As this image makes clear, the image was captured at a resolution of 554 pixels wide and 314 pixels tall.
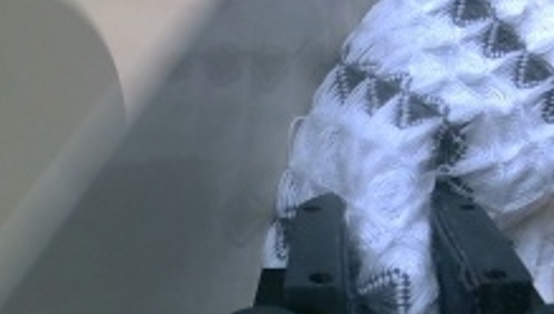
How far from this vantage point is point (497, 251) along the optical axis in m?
0.074

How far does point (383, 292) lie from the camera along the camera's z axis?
81 millimetres

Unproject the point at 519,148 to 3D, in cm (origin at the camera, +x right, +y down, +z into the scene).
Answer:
(4.2, -0.2, 9.2)

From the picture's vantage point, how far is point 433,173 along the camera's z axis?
9.3cm

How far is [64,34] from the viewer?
172 mm

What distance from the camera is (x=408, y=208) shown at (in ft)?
0.289

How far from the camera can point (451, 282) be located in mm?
76

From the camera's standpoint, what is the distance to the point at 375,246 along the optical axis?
0.278 feet

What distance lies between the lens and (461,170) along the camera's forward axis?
0.093 metres

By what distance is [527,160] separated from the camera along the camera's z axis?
9.1 cm
